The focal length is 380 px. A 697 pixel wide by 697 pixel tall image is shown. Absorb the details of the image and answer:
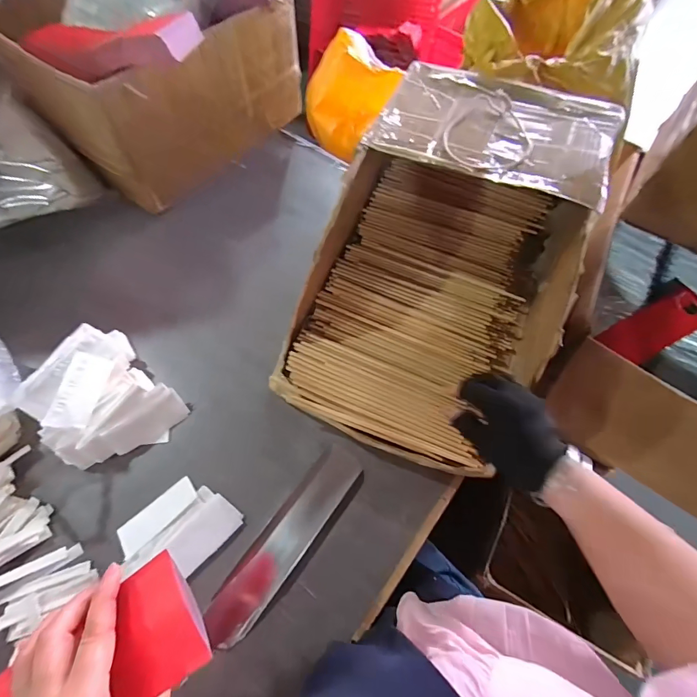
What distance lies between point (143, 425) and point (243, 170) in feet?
1.671

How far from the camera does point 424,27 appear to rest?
4.878ft

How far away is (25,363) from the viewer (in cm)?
52.3

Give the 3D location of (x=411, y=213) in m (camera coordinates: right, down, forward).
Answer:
(0.102, -0.218, 0.617)

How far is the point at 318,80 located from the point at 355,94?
10.9 centimetres

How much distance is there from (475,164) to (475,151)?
0.070 feet

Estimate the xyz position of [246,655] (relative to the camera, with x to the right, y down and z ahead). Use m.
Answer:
(-0.108, 0.325, 0.402)

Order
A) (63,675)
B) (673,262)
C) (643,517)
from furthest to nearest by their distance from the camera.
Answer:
(673,262) > (643,517) > (63,675)

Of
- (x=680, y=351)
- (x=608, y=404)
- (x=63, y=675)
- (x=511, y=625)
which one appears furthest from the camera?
(x=680, y=351)

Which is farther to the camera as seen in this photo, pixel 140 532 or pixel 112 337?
pixel 112 337

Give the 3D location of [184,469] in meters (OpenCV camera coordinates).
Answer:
(-0.210, 0.155, 0.487)

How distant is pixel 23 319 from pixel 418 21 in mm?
1698

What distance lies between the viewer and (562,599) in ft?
2.885

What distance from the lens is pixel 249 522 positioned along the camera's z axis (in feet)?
1.521

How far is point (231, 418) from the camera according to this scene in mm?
523

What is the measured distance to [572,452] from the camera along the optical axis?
351 millimetres

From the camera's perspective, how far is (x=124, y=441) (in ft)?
1.595

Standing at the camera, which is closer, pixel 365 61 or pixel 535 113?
pixel 535 113

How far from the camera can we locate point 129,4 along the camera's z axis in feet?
1.966

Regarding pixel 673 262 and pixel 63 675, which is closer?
pixel 63 675

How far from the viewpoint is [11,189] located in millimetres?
585

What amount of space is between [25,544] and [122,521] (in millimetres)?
104

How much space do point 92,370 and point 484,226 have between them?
1.965 ft
